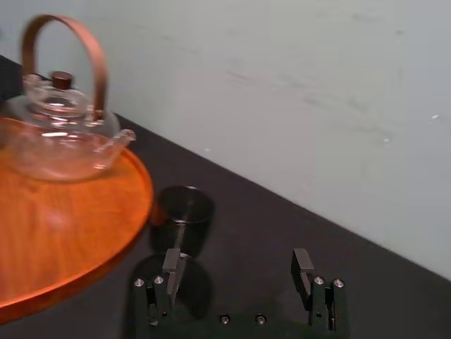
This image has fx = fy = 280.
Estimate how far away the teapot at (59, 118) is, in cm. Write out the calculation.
Physical span ≈ 18.9 cm
Edge pixels: (25, 29), (83, 179)
Apparent span = √((83 − 25)² + (179 − 29)²) = 161 px
Distance = focal length × physical span / apparent span = 280 × 18.9 / 161 = 32.9 cm
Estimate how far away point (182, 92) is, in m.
0.520
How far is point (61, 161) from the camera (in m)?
0.333
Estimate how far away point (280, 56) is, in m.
0.430
